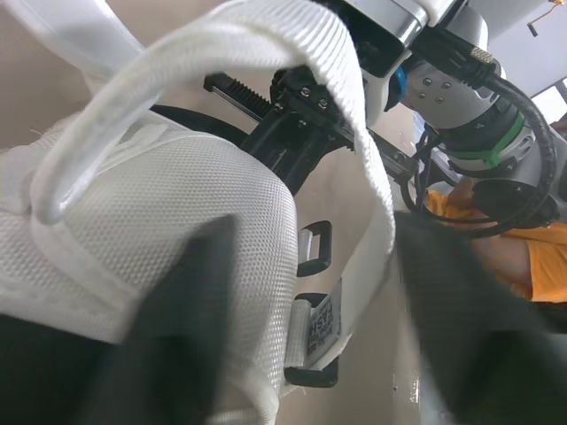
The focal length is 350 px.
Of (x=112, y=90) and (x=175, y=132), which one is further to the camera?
(x=175, y=132)

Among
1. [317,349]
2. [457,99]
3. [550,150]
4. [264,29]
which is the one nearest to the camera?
[264,29]

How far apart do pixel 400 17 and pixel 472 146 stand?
161 millimetres

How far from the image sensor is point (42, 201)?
0.280 feet

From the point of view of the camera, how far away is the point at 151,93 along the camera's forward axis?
0.272 feet

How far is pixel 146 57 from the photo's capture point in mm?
82

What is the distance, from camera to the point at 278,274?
11.0 cm

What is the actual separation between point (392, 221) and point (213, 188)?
58 mm

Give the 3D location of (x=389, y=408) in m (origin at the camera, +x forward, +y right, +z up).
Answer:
(0.210, 0.062, -0.121)

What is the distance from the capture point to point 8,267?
84mm

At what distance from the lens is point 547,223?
277 mm

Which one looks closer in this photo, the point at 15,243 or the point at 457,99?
the point at 15,243

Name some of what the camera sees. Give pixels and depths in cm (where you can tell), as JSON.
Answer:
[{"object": "looping strap", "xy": [293, 35]}, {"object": "small sewn tag", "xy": [322, 322], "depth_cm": 11.5}]

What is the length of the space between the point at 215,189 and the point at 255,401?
64 mm

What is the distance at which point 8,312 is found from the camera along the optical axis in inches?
3.35

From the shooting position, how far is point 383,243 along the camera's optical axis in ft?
0.303

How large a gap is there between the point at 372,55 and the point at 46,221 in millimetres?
134

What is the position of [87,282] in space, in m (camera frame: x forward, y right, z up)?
(0.090, -0.052, -0.019)
